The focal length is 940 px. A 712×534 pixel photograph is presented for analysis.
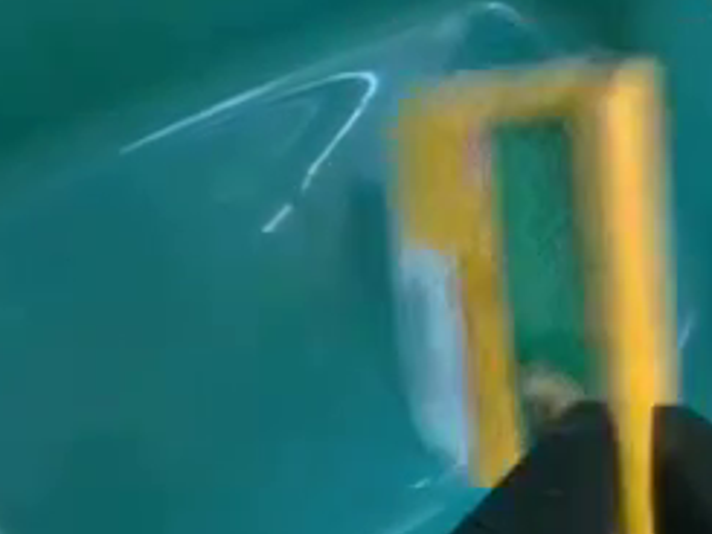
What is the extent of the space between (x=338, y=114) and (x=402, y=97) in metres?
0.016

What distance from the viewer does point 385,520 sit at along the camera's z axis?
0.218m

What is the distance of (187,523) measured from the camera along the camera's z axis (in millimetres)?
214

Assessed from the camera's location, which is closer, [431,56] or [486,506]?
[486,506]

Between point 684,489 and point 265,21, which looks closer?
point 684,489

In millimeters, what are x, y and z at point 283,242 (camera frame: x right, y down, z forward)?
(-16, -6, 228)

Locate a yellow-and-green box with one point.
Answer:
[536,280]

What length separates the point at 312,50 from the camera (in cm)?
23.2

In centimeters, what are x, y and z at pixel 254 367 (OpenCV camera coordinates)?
(-2.2, 2.3, 22.2)

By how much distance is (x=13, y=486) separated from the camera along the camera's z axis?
20.8 cm

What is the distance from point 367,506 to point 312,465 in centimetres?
1.6

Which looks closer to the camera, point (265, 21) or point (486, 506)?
point (486, 506)

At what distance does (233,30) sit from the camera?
0.218 metres

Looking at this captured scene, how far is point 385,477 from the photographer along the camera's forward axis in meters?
0.220

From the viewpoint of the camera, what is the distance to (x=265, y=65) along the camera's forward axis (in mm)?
231

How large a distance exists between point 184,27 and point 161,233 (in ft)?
0.153

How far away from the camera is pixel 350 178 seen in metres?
0.232
